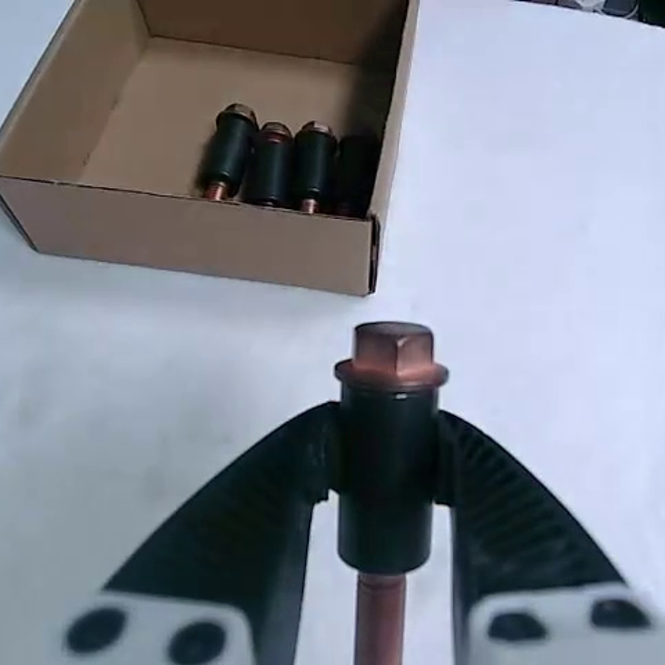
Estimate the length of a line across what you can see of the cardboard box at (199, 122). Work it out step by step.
Actual span ≈ 15.6 cm
Opposite edges: (18, 98), (397, 149)
Span in the image = √((397 - 18)² + (149 - 98)²) = 382 px
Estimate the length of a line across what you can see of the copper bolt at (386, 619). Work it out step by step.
Actual span ≈ 1.0 cm
Opposite edges: (357, 619), (404, 620)
Span in the image = √((404 - 357)² + (620 - 619)²) = 47 px
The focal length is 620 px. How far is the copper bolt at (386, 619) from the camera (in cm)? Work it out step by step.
Distance from the camera = focal length · actual span / span in the image = 620 · 1.0 / 47 = 13.2 cm
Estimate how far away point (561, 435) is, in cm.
25.4
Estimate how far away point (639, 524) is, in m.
0.24
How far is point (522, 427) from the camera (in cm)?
25.5
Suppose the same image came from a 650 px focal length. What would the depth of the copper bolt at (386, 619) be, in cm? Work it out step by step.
Distance from the camera = focal length · actual span / span in the image = 650 · 1.0 / 47 = 13.8 cm
